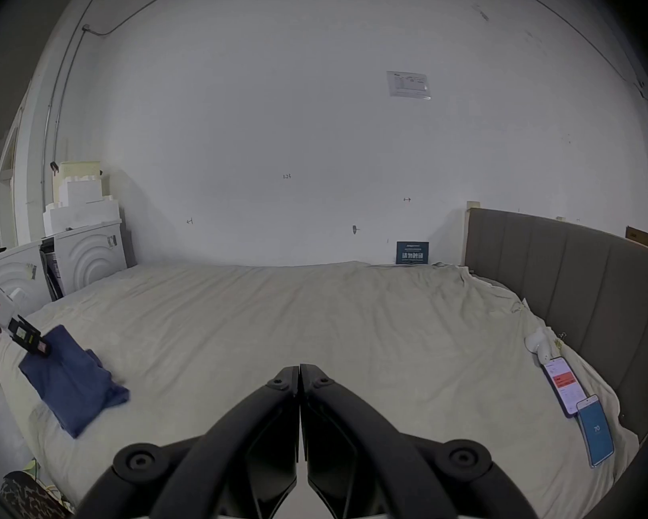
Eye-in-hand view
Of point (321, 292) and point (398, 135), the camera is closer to point (321, 292).
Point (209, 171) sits 112.6 cm from the camera.
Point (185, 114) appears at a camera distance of 104.0 cm.
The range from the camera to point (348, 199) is 110.4 cm.
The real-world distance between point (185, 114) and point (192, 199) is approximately 56.5 cm.
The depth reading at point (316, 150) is 105.9 cm.
